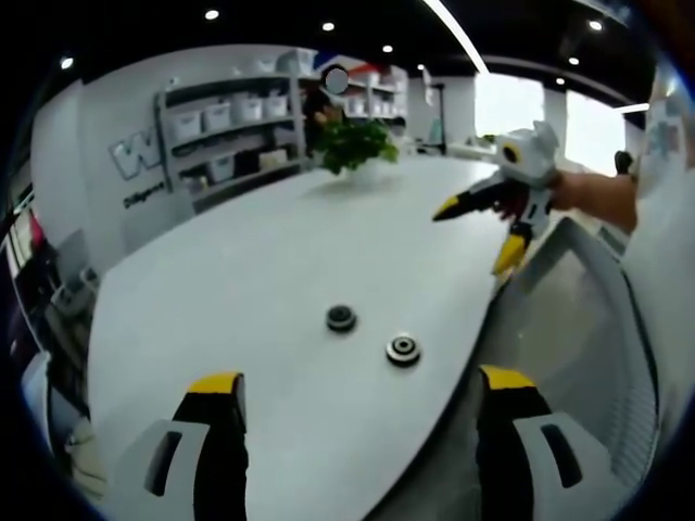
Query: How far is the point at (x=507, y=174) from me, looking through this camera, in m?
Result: 0.239 m
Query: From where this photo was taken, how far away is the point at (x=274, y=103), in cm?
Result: 183.3 cm
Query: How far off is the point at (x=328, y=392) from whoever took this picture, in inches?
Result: 9.6 in
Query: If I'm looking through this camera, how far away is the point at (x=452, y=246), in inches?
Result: 19.2 in
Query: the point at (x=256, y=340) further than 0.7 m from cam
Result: No
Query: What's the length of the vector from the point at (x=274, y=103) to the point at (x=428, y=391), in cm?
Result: 259.3 cm
